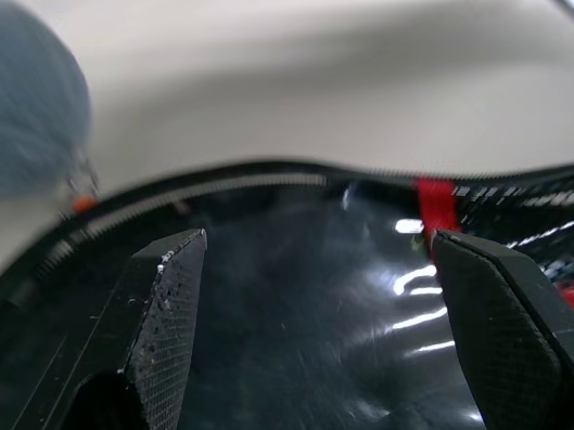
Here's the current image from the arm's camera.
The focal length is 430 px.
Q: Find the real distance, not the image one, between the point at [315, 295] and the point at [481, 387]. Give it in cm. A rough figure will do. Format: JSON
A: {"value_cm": 6}
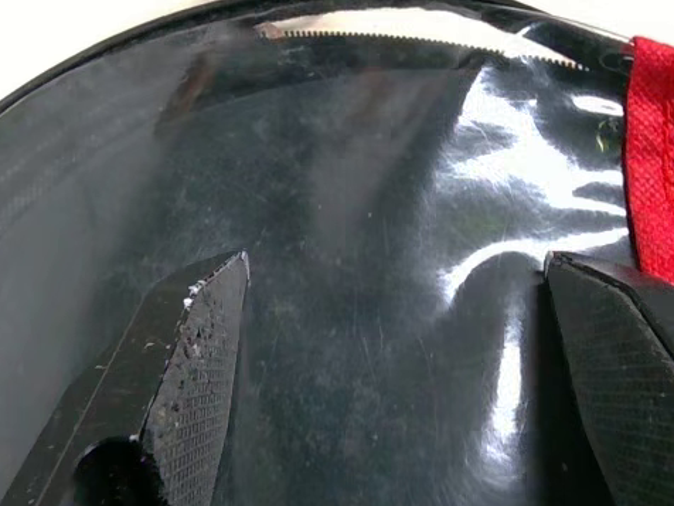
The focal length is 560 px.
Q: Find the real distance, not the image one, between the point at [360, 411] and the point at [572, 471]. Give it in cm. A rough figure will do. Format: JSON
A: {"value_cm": 3}
